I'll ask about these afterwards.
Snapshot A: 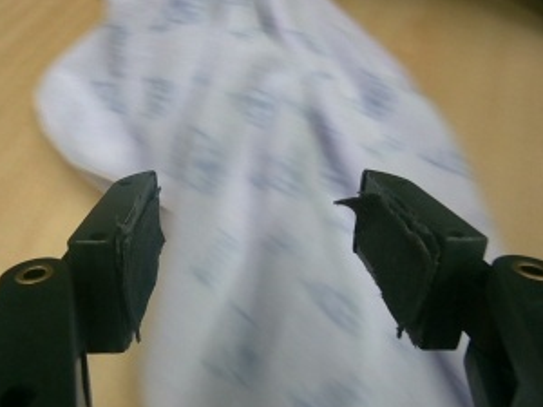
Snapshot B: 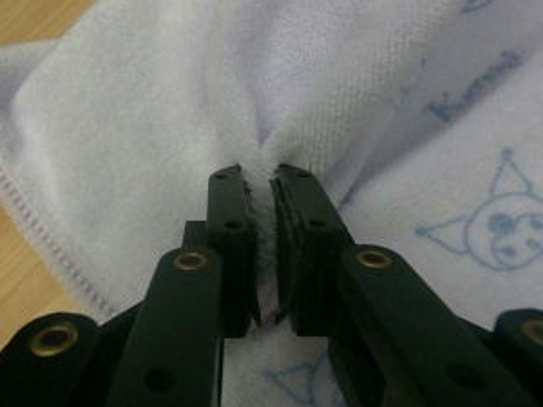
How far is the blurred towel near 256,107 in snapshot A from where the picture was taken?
~9.7 inches.
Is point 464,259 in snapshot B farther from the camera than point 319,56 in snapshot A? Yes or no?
No.
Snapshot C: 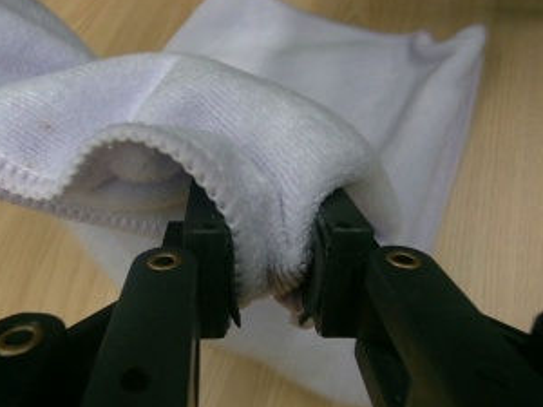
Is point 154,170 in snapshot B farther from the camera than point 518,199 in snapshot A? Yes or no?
No.
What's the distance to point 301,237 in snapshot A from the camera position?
~8.1 inches.
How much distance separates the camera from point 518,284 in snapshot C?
~7.0 inches.
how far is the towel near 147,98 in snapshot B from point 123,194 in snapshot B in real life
~1.5 inches.
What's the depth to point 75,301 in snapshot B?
~4.3 inches.
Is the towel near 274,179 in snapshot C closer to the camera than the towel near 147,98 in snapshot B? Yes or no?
Yes.
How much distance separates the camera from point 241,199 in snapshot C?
~3.5 inches.
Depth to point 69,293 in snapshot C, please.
~8.3 inches.
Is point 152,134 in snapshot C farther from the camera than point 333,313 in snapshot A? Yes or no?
No.
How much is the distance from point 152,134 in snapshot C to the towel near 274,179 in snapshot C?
~1.2 inches.
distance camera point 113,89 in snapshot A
~9.5 inches.
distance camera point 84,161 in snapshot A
~8.4 inches.
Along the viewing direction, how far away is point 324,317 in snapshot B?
~3.4 inches.
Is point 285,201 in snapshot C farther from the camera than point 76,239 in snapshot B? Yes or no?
No.
